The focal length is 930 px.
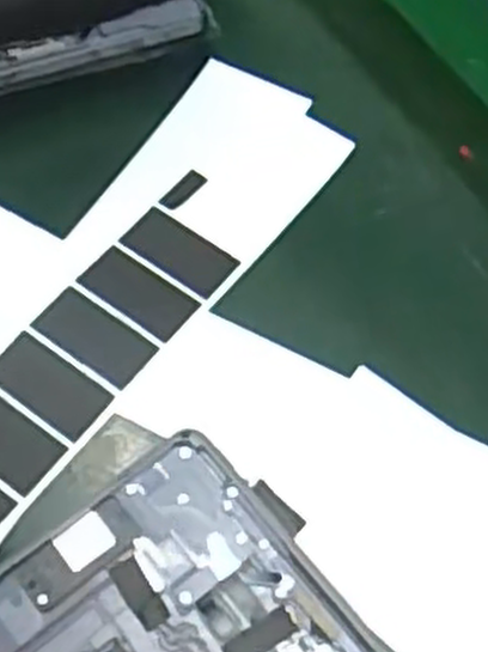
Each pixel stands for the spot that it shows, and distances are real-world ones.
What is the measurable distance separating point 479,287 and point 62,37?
0.23m

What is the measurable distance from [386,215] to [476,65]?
0.382 ft

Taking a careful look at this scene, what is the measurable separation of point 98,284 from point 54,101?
0.09 m

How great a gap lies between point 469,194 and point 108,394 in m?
0.19

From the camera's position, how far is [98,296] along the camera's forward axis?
39.8 cm

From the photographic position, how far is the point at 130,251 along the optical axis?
0.41 m

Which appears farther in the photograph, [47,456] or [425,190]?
[425,190]

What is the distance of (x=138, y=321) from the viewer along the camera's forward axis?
0.39m

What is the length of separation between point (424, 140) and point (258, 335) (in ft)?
0.44

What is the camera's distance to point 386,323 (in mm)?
396

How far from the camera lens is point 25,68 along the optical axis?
0.43 metres

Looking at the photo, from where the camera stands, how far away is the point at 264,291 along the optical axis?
40.4 cm

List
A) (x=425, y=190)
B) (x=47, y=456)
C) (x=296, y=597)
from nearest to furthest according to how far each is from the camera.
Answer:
(x=296, y=597), (x=47, y=456), (x=425, y=190)

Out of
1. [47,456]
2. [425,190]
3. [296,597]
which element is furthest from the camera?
[425,190]

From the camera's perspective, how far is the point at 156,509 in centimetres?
32.8

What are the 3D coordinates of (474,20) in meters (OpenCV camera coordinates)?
(0.122, -0.162, 0.481)

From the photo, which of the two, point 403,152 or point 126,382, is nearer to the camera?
point 126,382

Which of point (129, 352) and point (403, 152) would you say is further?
point (403, 152)

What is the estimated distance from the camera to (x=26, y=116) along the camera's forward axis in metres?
0.43

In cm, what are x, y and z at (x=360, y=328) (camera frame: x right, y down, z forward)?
(5.0, 0.1, 39.4)

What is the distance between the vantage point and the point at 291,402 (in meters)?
0.37

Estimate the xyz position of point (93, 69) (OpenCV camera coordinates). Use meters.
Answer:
(-0.069, -0.119, 0.437)

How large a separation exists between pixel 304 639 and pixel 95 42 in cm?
28.6
